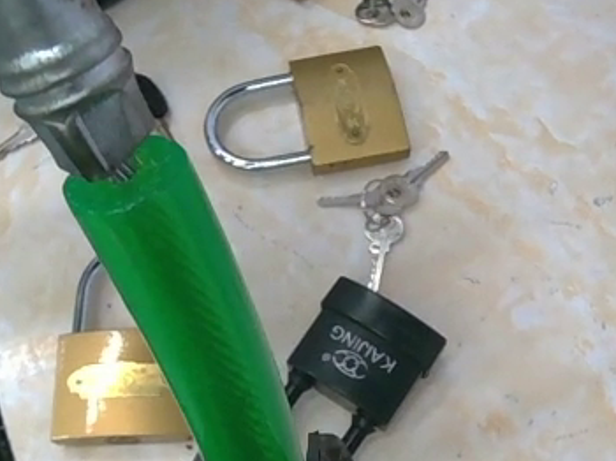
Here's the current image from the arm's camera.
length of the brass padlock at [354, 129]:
10.1 cm.
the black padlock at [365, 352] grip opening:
5.1 cm.
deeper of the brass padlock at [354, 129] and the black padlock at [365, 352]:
The brass padlock.
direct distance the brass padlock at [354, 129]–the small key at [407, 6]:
9.6 cm.
